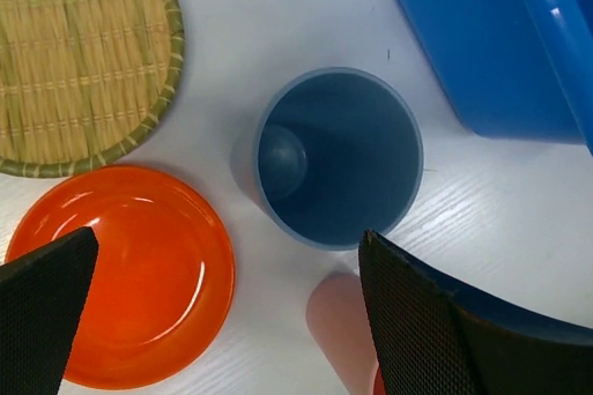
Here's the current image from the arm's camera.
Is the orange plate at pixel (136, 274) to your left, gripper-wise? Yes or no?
Yes.
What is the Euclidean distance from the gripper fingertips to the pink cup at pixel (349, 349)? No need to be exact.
15 centimeters.
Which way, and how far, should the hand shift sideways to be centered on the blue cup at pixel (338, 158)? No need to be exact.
7 centimeters right.
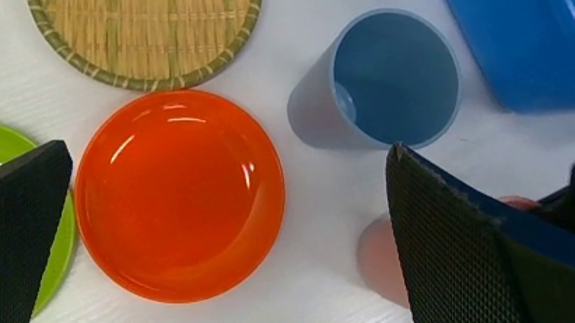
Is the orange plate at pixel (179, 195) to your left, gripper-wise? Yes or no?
Yes.
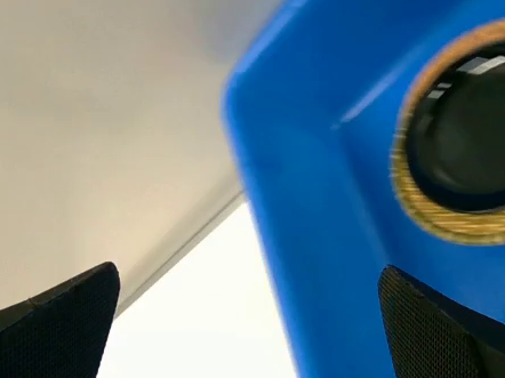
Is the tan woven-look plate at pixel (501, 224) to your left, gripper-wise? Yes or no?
No.
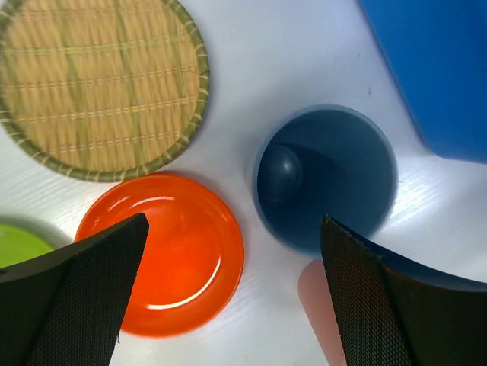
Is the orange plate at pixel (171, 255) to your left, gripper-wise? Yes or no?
Yes.
